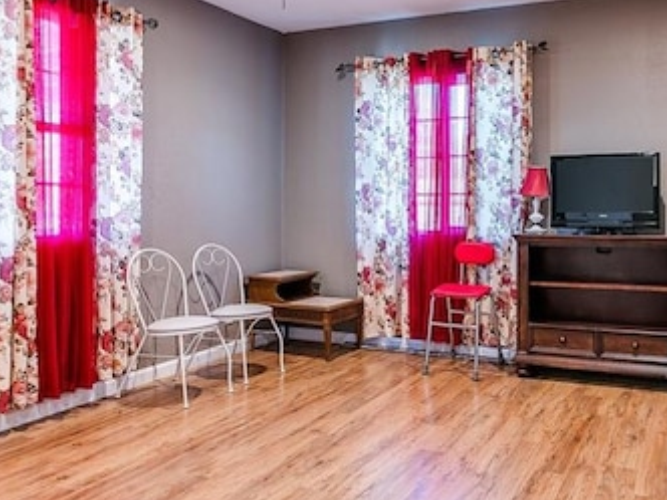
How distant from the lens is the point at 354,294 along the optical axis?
543 centimetres

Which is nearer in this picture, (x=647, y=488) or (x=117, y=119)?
(x=647, y=488)

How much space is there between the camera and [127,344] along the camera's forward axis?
4.19m

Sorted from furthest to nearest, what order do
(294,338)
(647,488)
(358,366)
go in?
1. (294,338)
2. (358,366)
3. (647,488)

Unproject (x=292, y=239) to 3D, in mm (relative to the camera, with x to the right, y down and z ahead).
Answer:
(-331, -100, 5679)

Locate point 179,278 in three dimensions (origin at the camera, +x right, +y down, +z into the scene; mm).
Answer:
(-1027, 176, 4651)

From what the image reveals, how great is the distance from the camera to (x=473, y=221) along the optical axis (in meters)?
4.70

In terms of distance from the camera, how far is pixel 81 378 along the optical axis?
12.9 feet

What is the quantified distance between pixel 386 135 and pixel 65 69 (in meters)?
2.31

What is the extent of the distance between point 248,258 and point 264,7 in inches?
76.5

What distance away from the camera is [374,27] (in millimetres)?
5151

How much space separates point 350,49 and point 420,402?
2.93 m

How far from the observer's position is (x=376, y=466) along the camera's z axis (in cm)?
299

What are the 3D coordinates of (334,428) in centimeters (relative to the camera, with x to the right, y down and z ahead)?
(2, 92, 350)

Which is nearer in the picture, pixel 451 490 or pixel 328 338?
pixel 451 490

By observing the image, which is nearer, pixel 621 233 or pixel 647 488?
pixel 647 488

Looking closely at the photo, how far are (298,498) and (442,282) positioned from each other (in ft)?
8.23

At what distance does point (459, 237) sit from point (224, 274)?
1.78 metres

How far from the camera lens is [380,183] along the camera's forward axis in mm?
5135

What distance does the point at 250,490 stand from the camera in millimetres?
2797

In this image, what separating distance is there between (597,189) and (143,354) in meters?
3.16

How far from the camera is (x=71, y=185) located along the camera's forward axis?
3824mm

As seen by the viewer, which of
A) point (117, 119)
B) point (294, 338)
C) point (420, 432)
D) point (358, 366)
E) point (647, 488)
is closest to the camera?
point (647, 488)
